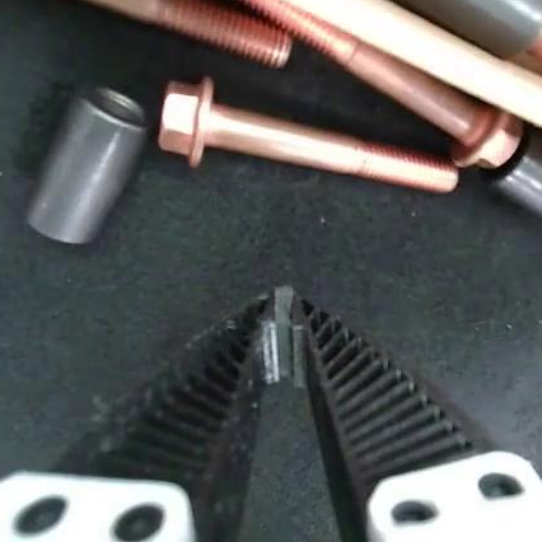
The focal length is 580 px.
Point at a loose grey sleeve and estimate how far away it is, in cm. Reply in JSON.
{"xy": [88, 164], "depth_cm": 12.2}
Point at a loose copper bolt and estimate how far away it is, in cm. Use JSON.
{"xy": [289, 140], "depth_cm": 13.3}
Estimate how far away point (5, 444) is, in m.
0.178
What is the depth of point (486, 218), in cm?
15.2
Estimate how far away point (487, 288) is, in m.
0.161
